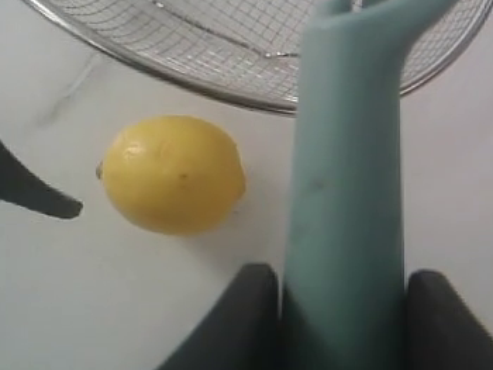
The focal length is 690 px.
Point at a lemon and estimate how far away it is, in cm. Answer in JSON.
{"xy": [169, 170], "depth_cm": 31.8}
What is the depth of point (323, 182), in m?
0.11
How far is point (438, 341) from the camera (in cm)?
9.2
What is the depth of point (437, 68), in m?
0.32
